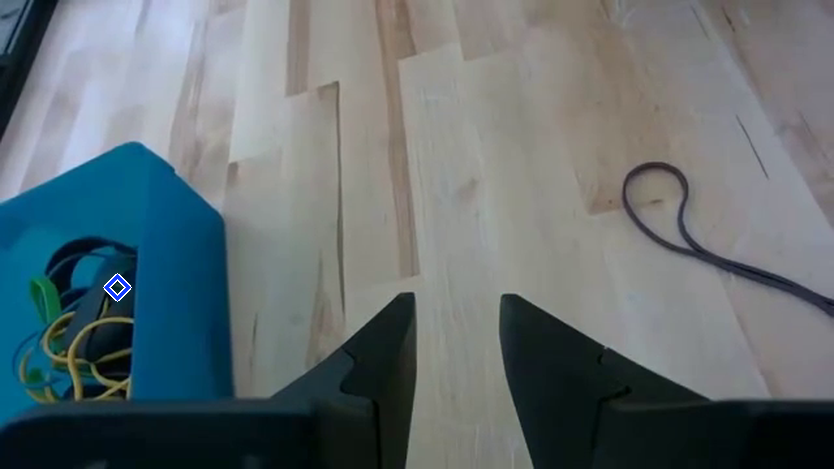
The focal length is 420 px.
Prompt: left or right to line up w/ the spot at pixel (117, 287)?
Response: left

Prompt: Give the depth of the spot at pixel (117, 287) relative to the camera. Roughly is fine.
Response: 23 cm

